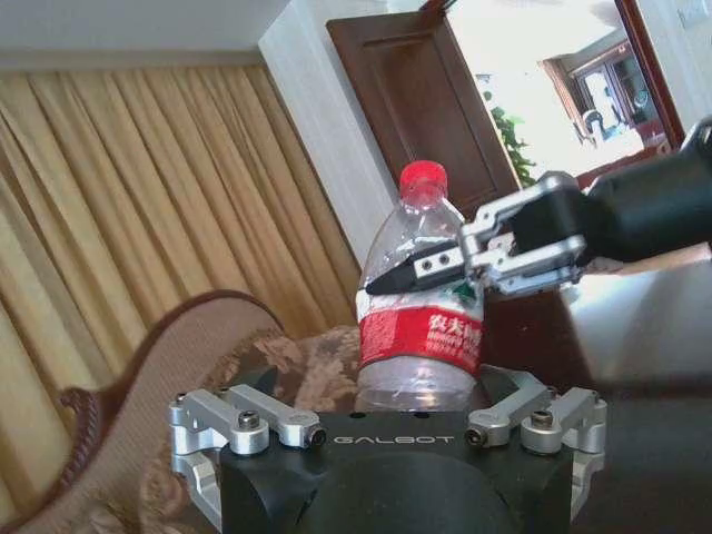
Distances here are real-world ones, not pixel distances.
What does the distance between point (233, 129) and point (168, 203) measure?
684mm

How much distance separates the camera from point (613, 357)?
1.561 feet

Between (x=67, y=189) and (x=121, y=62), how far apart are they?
2.495ft

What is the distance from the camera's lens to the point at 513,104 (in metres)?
2.804

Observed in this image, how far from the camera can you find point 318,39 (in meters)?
2.162

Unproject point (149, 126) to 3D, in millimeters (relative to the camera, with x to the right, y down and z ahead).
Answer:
(-1134, -796, 2373)

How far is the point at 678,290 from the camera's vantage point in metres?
0.574

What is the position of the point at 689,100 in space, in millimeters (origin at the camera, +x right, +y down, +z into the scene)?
(1326, -688, 1745)

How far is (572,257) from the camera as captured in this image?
0.204 meters

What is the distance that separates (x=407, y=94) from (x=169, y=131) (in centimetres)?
132.9

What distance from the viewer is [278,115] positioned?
116.69 inches

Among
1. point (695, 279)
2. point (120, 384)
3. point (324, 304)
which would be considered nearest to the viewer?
point (695, 279)

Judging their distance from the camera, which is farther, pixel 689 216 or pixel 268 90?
pixel 268 90

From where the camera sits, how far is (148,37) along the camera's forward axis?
2047 millimetres

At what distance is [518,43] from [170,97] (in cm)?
209.4

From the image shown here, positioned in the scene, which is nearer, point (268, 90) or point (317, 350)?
point (317, 350)

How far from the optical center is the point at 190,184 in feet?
7.999

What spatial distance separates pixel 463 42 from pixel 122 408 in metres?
2.569

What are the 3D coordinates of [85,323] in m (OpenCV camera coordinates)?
(-1.219, 0.227, 1.946)

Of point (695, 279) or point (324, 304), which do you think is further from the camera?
point (324, 304)

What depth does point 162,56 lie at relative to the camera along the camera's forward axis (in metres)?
2.361

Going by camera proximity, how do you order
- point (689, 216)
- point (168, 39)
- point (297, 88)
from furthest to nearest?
point (297, 88), point (168, 39), point (689, 216)

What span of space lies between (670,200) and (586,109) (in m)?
3.128
